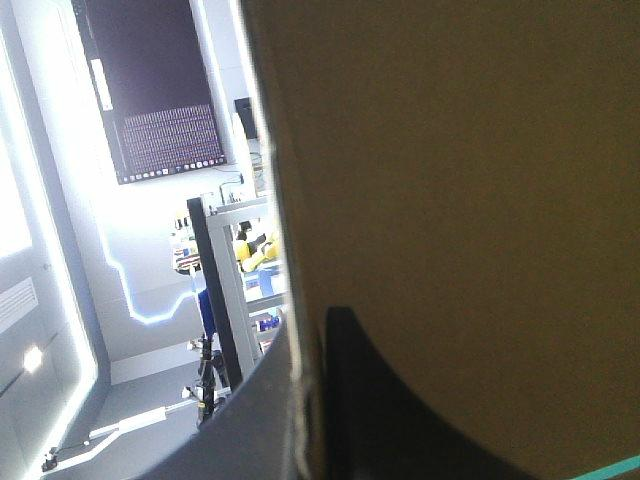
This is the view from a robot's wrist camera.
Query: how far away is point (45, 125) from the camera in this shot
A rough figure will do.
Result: about 4.2 meters
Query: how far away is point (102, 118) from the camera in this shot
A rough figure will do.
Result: about 4.3 meters
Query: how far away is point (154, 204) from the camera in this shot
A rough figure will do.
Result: about 4.5 meters
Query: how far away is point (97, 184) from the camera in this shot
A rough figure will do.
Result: about 4.4 meters
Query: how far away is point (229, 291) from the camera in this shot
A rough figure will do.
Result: about 1.8 meters
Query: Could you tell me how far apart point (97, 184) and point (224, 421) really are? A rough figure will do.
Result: about 4.7 meters
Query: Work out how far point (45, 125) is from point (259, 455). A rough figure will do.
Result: about 4.8 meters
